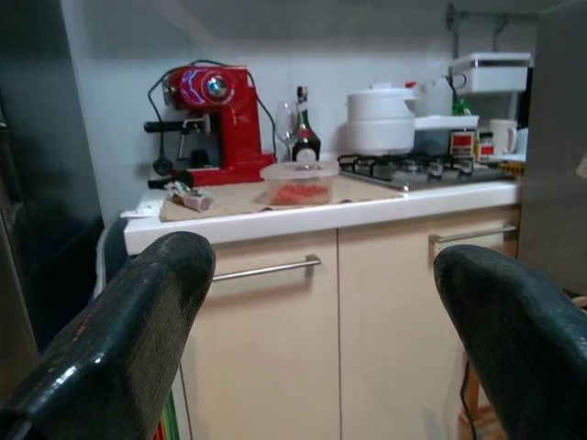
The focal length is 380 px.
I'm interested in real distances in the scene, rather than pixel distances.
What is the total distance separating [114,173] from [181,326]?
43.11 inches

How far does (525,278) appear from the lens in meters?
0.073

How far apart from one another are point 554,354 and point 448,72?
143.1 centimetres

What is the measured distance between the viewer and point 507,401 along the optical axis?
7.3 centimetres

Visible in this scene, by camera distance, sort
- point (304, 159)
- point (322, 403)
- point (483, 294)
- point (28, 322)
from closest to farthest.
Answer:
point (483, 294)
point (28, 322)
point (322, 403)
point (304, 159)

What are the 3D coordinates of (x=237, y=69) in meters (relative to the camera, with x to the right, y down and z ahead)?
(-0.134, -0.361, 0.879)

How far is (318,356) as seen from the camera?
721mm

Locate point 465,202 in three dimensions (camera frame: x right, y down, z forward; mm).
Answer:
(329, -39, 717)

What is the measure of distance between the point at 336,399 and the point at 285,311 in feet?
0.805

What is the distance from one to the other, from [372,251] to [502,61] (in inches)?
35.67

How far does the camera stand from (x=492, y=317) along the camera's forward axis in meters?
0.077

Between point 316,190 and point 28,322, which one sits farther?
point 316,190

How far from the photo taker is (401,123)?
0.991 metres

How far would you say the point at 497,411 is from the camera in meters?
0.078

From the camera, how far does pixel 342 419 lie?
78.8 cm

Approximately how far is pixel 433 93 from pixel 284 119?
0.437m

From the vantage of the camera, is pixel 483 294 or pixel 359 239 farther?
pixel 359 239

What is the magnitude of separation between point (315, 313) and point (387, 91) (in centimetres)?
61.5

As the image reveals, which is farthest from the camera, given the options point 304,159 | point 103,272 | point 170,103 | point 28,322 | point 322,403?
point 304,159

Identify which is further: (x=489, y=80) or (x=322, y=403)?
(x=489, y=80)

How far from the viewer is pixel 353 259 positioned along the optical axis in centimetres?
68.5

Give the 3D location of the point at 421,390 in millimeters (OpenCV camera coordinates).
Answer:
(284, 372, 832)

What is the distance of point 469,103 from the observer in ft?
4.251
